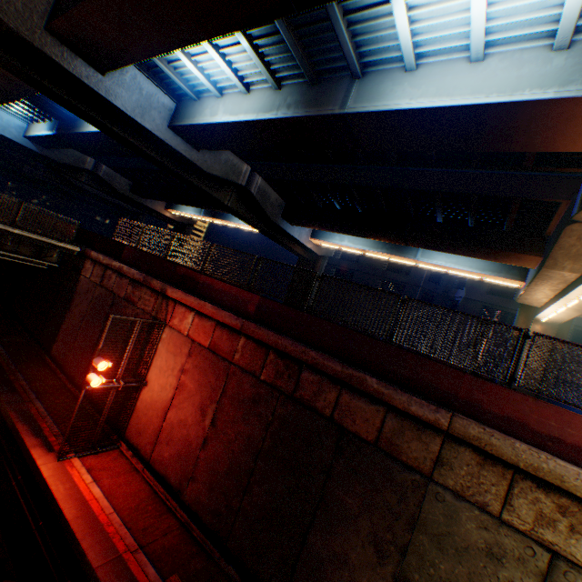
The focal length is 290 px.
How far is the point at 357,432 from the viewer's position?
697 centimetres

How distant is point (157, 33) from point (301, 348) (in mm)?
10824

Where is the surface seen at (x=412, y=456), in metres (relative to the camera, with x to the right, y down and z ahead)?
(2.63, 3.59, 6.30)

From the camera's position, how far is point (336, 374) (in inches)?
290

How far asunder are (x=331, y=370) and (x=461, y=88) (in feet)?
27.6

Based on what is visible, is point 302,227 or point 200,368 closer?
point 200,368

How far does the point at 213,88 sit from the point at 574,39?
1233 centimetres

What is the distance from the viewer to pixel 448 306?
37.9m

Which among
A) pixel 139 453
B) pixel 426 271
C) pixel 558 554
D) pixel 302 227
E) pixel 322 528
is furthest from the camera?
pixel 426 271

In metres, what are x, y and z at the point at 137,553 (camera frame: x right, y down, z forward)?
(-3.89, 6.66, 7.38)

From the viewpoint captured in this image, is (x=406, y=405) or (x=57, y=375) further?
(x=57, y=375)

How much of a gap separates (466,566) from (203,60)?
57.9 ft

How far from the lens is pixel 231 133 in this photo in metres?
13.9

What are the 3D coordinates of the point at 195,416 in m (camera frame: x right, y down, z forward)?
(-3.16, 4.16, 9.69)

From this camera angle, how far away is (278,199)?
24.1 metres

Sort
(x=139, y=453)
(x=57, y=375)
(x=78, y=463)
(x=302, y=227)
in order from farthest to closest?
(x=302, y=227) → (x=57, y=375) → (x=139, y=453) → (x=78, y=463)

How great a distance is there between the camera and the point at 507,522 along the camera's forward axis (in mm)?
5328

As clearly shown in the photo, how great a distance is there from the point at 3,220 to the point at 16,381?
24.1 ft

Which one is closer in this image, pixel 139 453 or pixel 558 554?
pixel 558 554

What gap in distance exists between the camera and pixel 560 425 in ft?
17.7

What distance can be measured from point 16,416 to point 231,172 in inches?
651

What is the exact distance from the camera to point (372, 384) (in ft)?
22.5

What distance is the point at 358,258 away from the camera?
4394 centimetres
